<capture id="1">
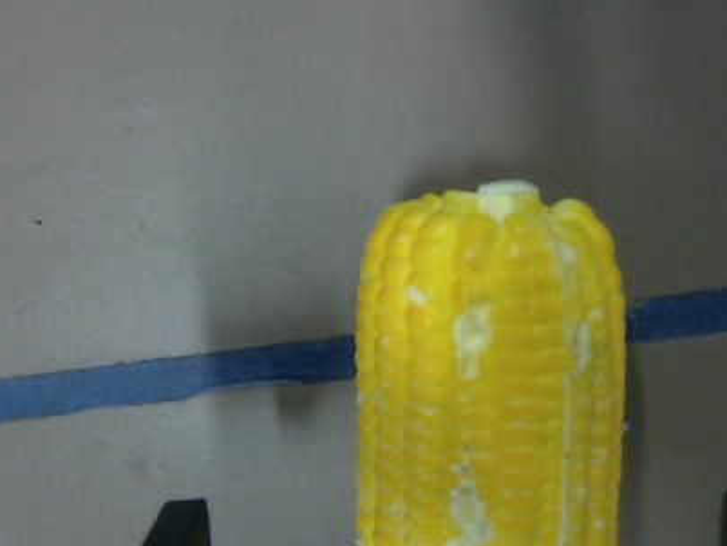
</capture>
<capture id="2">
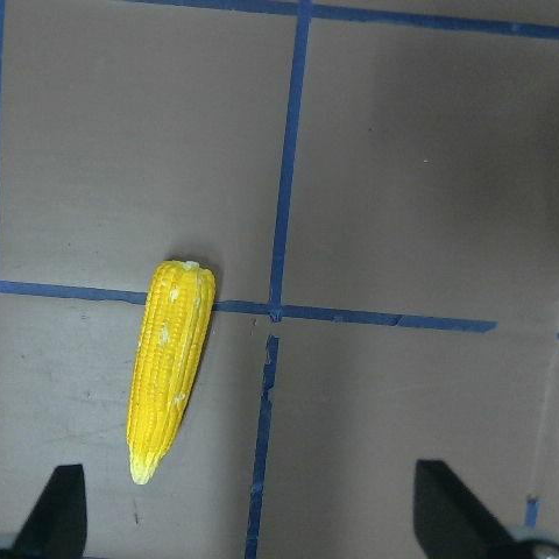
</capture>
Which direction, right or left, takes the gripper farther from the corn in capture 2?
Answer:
Right.
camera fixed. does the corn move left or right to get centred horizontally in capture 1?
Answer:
Left.
